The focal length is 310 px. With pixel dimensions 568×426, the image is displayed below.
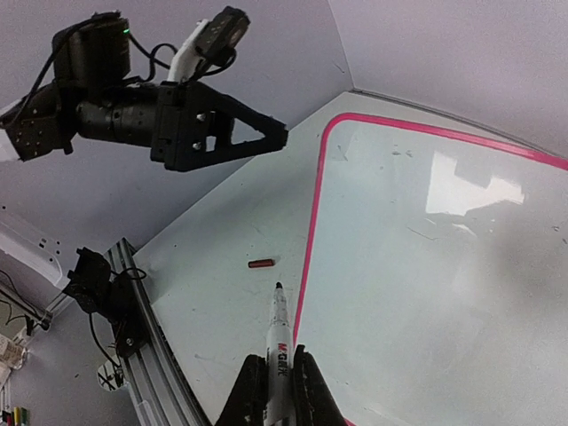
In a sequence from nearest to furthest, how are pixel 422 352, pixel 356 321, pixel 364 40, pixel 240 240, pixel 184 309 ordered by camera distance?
1. pixel 422 352
2. pixel 356 321
3. pixel 184 309
4. pixel 240 240
5. pixel 364 40

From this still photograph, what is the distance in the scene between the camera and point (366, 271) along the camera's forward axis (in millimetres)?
234

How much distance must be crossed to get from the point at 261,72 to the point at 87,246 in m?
0.572

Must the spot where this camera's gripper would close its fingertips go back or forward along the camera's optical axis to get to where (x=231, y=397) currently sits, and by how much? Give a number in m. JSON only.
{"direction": "back", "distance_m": 0.026}

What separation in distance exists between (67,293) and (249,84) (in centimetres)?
57.5

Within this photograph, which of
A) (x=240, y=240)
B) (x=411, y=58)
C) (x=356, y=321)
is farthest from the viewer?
(x=411, y=58)

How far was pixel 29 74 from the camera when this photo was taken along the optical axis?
38.9 centimetres

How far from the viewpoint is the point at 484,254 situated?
164 millimetres

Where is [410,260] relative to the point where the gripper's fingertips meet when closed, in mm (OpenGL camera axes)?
(93, 18, -111)

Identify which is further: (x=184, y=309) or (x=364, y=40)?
(x=364, y=40)

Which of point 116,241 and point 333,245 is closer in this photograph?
point 333,245

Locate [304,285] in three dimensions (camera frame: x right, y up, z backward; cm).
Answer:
(2.6, -6.7, -28.4)

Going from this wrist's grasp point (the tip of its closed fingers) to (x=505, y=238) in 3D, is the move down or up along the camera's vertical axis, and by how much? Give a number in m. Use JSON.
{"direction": "up", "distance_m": 0.037}

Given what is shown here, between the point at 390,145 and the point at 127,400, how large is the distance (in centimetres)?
51.5

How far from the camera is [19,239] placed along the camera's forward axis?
34.3 centimetres

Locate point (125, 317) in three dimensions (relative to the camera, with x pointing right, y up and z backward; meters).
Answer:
(-0.281, -0.190, -0.495)

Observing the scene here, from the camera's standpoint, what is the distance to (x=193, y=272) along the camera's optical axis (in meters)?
0.546

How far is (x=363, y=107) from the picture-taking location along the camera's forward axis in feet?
2.372

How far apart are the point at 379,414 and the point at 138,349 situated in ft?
1.306

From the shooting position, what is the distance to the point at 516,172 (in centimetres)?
14.2

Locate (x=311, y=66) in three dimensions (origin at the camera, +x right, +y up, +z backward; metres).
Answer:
(0.087, 0.388, -0.733)

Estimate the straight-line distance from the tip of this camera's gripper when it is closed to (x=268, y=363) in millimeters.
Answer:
6

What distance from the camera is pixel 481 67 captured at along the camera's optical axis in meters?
0.463

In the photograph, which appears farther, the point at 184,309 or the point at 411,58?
the point at 411,58

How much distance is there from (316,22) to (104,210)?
688mm

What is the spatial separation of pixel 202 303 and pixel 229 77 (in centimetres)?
47.5

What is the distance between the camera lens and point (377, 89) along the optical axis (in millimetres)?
770
